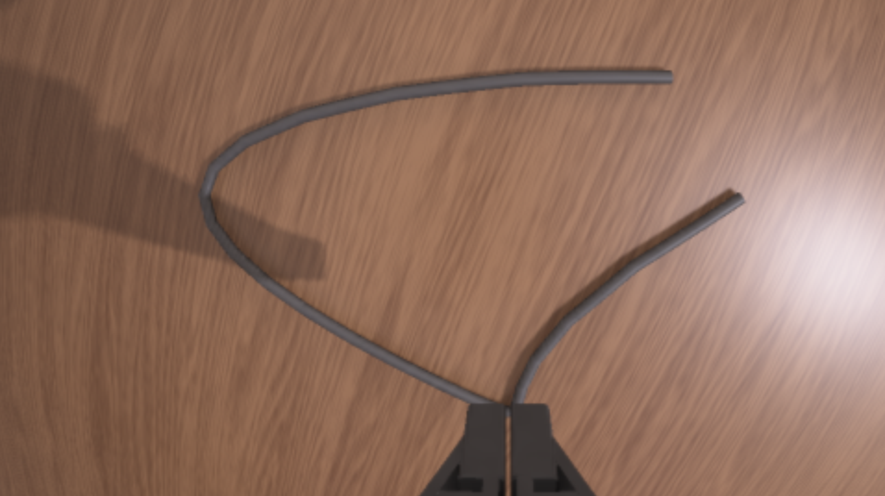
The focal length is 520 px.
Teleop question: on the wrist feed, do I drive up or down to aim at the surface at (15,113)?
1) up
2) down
1
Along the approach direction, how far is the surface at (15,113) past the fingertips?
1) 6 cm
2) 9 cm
1
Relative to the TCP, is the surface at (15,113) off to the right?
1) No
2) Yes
1
